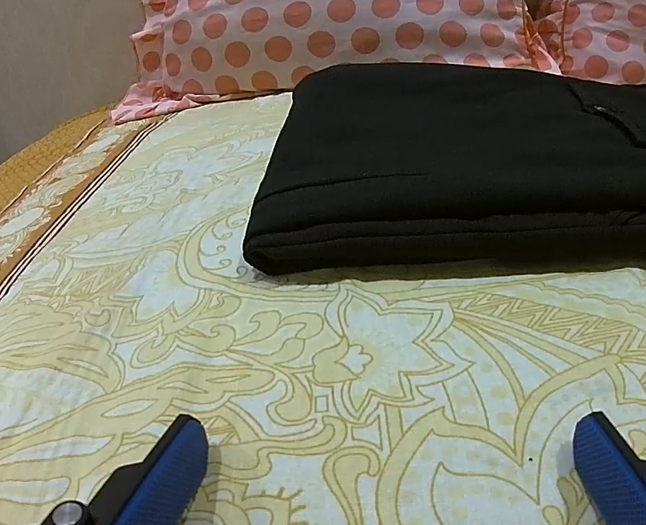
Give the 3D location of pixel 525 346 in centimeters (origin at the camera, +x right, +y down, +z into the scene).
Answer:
(6.6, 2.7, 13.3)

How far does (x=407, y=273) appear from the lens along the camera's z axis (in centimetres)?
17.2

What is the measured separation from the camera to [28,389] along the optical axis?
0.14 metres

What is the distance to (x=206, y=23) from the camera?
16.53 inches

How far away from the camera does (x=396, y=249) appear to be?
6.66 inches

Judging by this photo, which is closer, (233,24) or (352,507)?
(352,507)

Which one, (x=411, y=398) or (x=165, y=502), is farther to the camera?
(x=411, y=398)

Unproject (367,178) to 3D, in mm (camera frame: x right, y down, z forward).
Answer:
(18, -35, 183)

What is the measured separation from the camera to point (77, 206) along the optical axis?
0.912 ft

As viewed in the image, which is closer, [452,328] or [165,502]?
[165,502]

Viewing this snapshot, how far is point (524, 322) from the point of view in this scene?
142 millimetres

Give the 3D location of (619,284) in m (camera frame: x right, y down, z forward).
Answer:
(0.120, 0.007, 0.151)

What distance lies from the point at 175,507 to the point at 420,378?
80 mm

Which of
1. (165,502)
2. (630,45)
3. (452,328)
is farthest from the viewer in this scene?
(630,45)

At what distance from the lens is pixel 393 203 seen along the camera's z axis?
16.8 cm

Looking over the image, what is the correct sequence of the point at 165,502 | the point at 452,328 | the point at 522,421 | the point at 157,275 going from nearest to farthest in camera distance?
the point at 165,502, the point at 522,421, the point at 452,328, the point at 157,275

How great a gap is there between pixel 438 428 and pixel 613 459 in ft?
0.17

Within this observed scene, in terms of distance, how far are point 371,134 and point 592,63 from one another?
0.35m

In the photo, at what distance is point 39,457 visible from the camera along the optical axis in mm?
115

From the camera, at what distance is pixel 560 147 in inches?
8.49

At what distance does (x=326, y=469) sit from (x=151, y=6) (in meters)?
0.60

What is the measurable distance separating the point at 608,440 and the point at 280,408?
0.09 metres

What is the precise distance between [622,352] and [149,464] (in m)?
0.15
